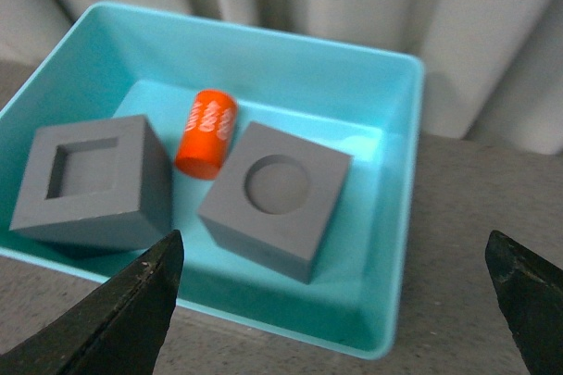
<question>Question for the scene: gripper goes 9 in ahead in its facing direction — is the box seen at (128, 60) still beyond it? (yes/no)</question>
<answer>yes</answer>
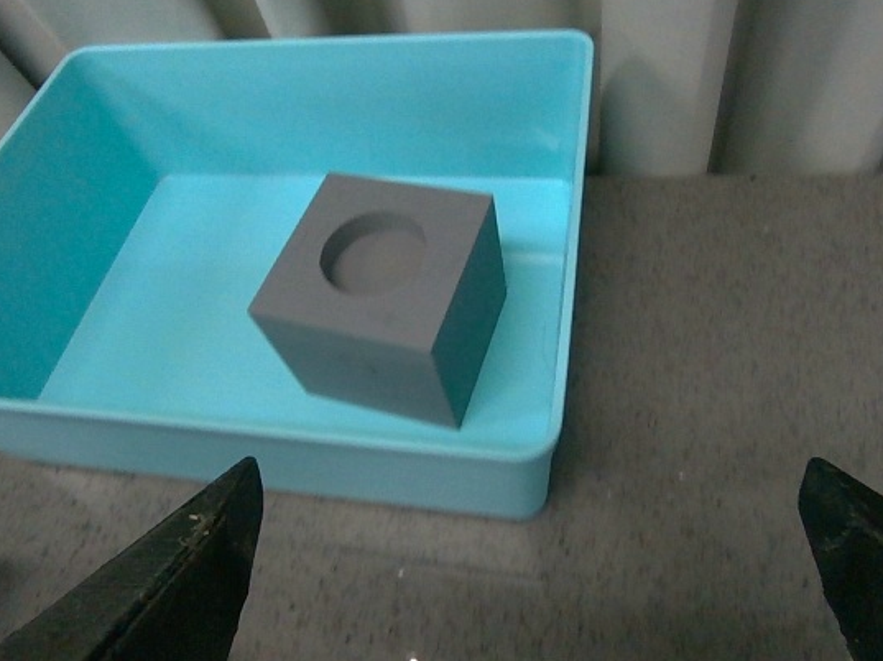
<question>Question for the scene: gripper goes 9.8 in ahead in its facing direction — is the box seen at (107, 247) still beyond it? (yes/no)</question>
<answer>yes</answer>
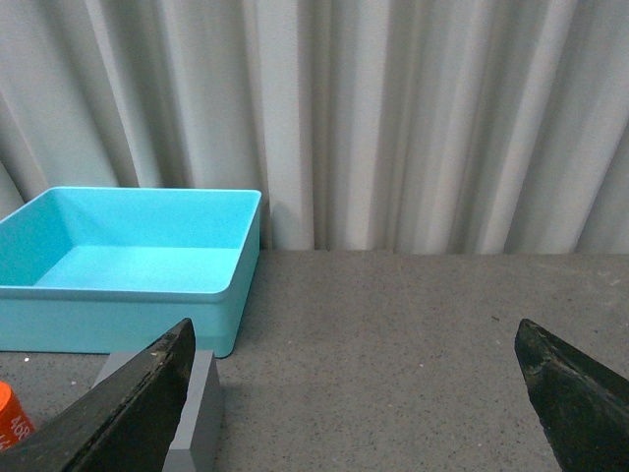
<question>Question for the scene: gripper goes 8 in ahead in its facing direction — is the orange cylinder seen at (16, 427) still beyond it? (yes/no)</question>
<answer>no</answer>
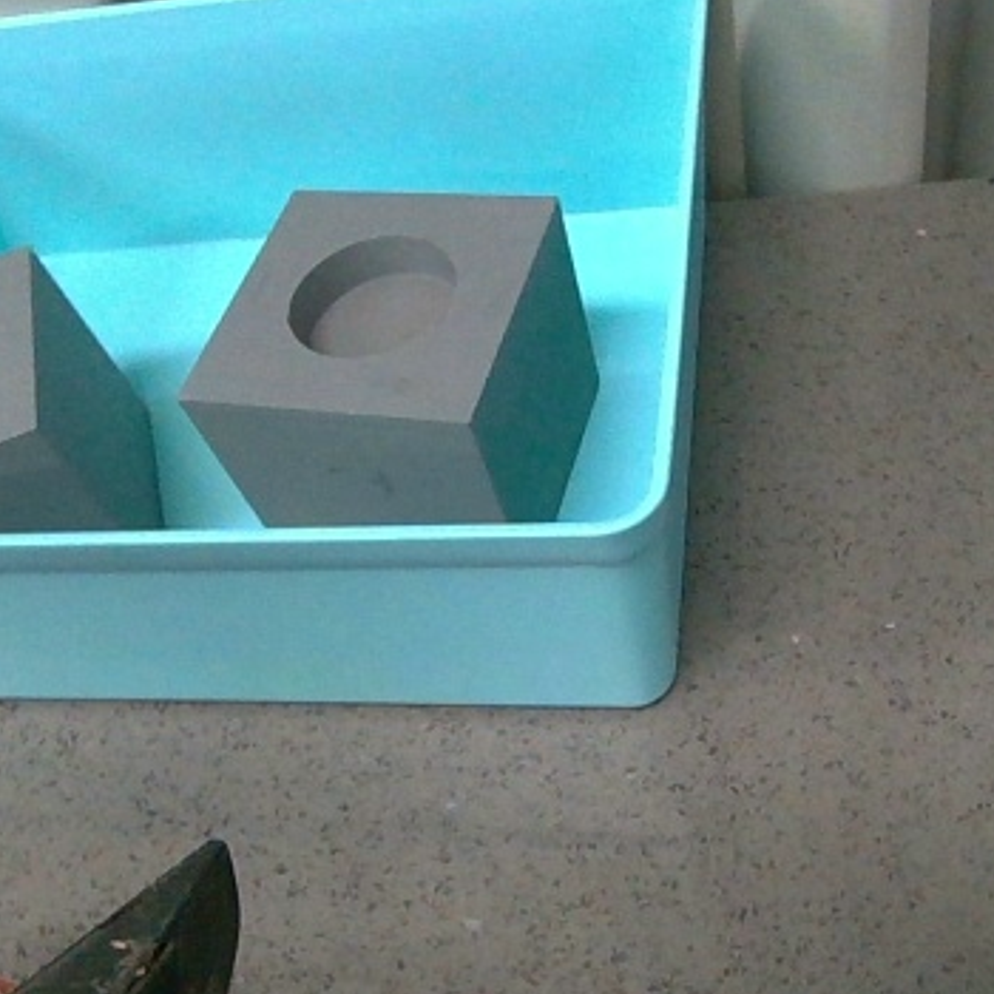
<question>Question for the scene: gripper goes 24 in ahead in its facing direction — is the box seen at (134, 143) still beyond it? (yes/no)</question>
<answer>no</answer>
